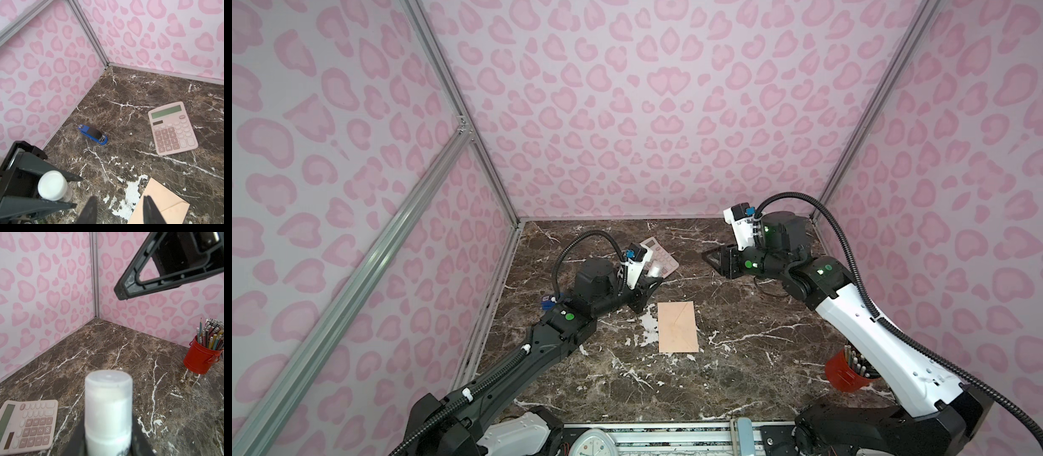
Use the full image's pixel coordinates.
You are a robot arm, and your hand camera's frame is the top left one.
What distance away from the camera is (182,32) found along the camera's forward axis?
1.506 feet

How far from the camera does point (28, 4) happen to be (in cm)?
57.4

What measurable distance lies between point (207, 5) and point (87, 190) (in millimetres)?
632

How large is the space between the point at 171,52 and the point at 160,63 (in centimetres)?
8.4

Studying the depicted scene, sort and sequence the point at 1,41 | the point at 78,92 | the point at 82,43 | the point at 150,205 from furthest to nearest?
the point at 78,92 → the point at 82,43 → the point at 1,41 → the point at 150,205

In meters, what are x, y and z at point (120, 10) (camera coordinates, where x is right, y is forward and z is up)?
(0.036, 0.549, 0.374)

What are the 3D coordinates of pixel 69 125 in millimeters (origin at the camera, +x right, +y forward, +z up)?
(-205, 709, -64)

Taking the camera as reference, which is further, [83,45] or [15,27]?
[83,45]

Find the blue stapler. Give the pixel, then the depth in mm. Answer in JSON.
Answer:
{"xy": [93, 134], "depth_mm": 532}

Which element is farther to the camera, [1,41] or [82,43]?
[82,43]

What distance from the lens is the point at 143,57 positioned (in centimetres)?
66.7

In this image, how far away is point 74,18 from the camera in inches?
27.74

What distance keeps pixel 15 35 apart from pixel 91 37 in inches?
13.74

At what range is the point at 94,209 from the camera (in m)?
0.079

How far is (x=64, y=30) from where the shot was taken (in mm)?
692

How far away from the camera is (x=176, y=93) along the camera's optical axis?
0.527 m

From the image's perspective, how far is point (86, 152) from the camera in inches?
22.76

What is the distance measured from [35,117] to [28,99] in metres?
0.090
